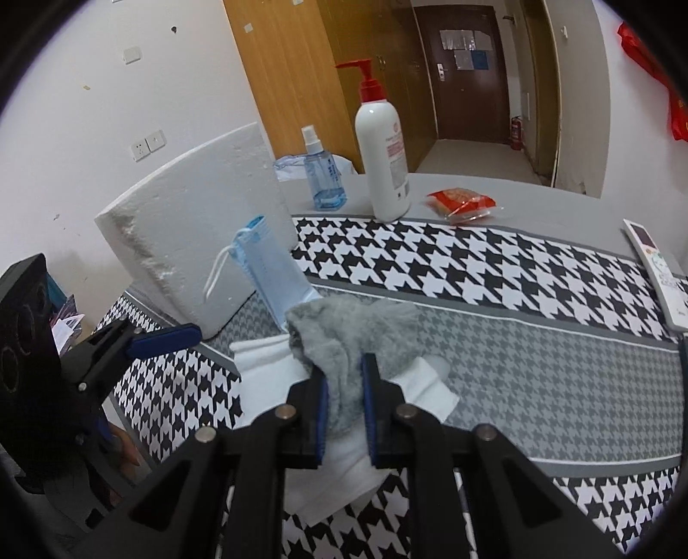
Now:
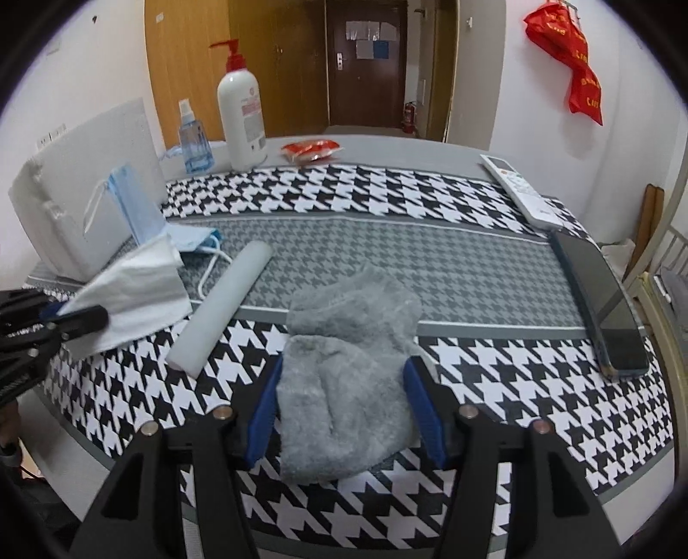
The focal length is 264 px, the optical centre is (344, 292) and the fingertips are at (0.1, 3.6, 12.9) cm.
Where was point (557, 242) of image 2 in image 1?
[684, 351]
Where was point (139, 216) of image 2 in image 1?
[276, 287]
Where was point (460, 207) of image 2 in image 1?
[616, 304]
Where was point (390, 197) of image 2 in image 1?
[557, 289]
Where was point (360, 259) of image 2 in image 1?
[536, 386]
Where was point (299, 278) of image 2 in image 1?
[477, 407]
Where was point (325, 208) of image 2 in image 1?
[497, 302]
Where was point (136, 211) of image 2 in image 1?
[272, 282]
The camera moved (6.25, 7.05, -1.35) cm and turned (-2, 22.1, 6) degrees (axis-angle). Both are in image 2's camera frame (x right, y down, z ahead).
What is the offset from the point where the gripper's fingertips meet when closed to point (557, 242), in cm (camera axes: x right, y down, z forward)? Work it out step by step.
Match in image 1: (684, 351)
Lens distortion: too large to triangulate
Depth ≈ 19.3 cm
Right of the camera ≈ 20.9 cm
Down from the camera ≈ -5.0 cm
Offset = (right, down, depth) − fingertips = (20.9, -5.0, 19.3) − (0.1, 3.6, 12.9) = (20.8, -8.6, 6.4) cm
Is that point where the fingertips would close? no
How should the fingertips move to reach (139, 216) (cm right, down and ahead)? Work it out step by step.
Match in image 1: (276, 287)
Lens distortion: too large to triangulate
Depth ≈ 18.4 cm
Right of the camera ≈ -19.1 cm
Down from the camera ≈ -7.1 cm
Offset = (right, down, depth) − fingertips = (-19.1, -7.1, 18.4) − (0.1, 3.6, 12.9) = (-19.2, -10.7, 5.5) cm
Is that point where the fingertips would close? no
